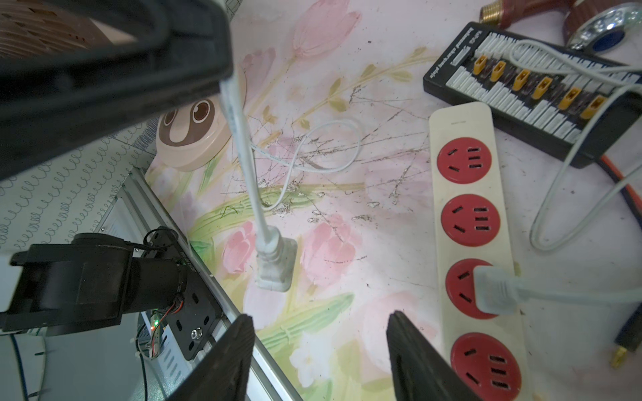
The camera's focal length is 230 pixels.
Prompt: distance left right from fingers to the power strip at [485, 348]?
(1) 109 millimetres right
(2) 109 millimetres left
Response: 1

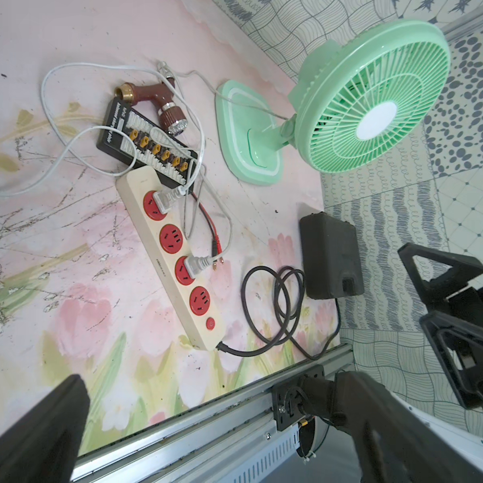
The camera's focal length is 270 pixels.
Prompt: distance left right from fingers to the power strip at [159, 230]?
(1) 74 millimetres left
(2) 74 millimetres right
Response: 1

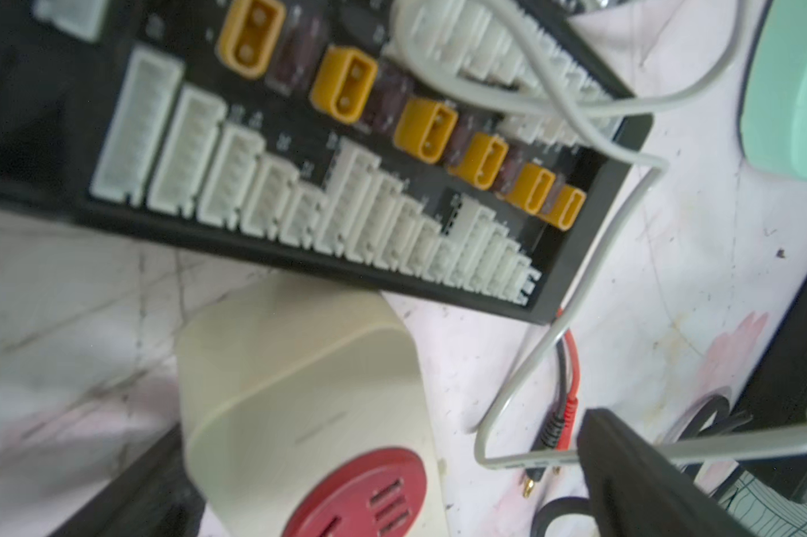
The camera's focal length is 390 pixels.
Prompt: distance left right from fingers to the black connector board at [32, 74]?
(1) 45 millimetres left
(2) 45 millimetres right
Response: 1

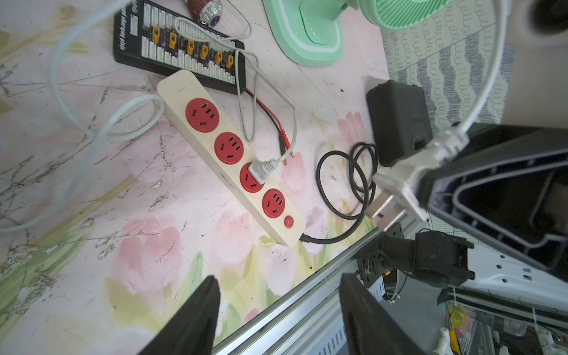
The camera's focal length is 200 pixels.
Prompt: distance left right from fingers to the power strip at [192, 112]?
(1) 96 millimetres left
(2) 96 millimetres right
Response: 1

